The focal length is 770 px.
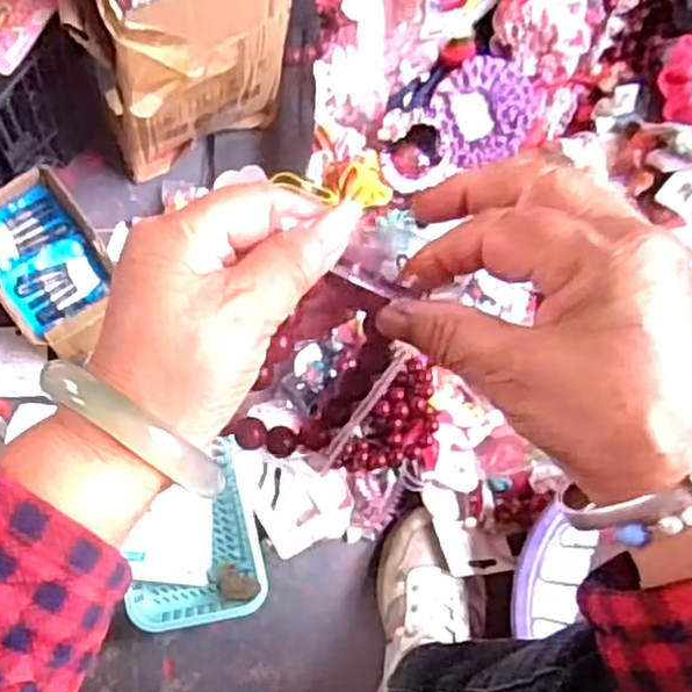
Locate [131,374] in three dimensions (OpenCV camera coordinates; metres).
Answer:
(-0.070, 0.010, 0.241)

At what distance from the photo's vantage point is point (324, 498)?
2.365 ft

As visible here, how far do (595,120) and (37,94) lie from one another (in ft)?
1.761

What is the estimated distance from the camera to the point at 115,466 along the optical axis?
241mm

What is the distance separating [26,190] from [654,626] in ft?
2.006

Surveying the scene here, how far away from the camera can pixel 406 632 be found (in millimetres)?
669

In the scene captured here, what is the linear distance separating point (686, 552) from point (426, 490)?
0.494m

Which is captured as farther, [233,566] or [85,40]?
[233,566]

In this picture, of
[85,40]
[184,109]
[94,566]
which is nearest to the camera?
[94,566]

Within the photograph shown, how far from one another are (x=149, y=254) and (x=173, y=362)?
39 millimetres

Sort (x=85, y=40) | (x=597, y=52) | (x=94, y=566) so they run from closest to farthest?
(x=94, y=566) < (x=85, y=40) < (x=597, y=52)

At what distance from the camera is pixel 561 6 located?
2.770 ft

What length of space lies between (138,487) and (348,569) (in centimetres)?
53.3

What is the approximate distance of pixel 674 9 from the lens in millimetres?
875

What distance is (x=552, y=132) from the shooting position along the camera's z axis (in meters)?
0.892

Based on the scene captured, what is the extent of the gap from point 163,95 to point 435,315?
43.4 centimetres

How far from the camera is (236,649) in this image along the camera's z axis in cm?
70.8

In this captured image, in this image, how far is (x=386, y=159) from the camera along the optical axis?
2.719 feet

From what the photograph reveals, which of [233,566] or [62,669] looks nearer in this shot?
[62,669]

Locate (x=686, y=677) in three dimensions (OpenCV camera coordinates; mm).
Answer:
(98, 102, 252)

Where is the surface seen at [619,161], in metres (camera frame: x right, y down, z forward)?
(0.239, -0.162, 0.873)

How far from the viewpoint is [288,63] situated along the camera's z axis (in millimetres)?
812
